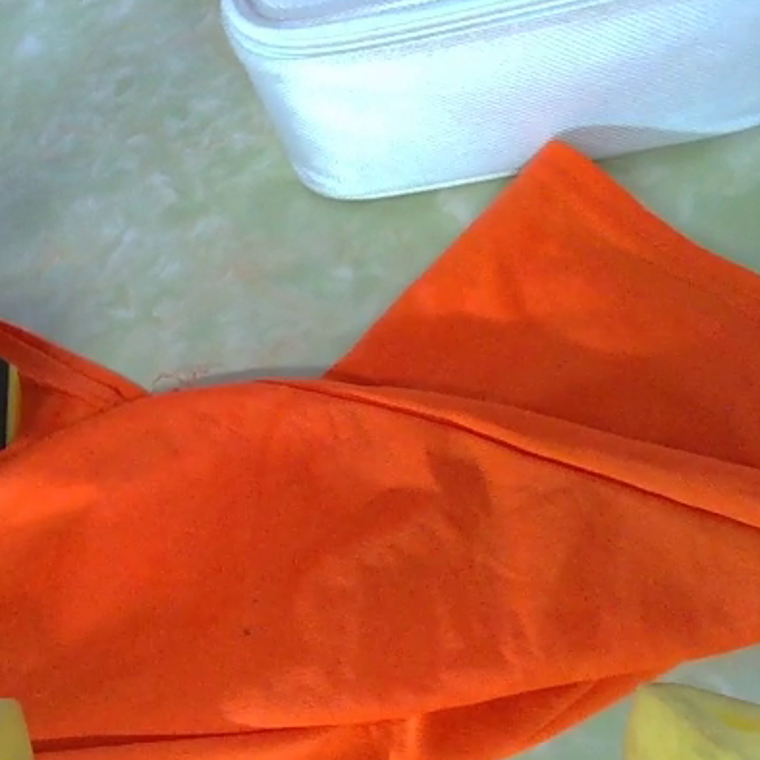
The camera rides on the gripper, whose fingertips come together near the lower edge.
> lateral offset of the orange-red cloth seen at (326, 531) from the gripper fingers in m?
right by 0.003 meters
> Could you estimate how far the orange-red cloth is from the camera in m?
0.269 meters
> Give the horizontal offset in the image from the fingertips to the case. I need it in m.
right by 0.071 meters
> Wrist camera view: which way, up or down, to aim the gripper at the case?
up
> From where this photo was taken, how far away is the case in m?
0.263 meters
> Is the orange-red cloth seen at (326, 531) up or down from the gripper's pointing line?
down
